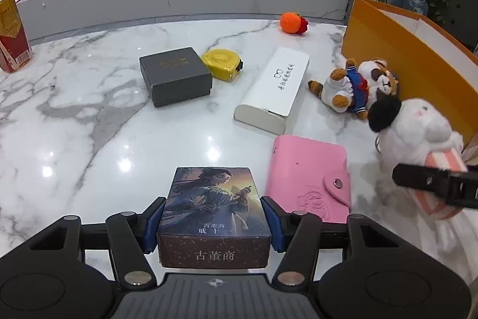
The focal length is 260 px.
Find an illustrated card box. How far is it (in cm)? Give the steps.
Position in the image: (213, 224)
Edges: (161, 217), (265, 218)
Apparent size = √((265 − 161)² + (218 − 217)²) = 104 px
Real size ≈ 4.9 cm
Distance = focal length × real size ÷ apparent size = 260 × 4.9 ÷ 104 = 12.2 cm
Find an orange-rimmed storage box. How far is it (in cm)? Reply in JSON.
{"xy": [434, 69], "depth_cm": 23.6}
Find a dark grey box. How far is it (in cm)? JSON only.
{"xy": [176, 75], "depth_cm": 29.1}
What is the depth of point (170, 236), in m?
0.11
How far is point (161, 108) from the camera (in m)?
0.30
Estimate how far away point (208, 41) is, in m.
0.43
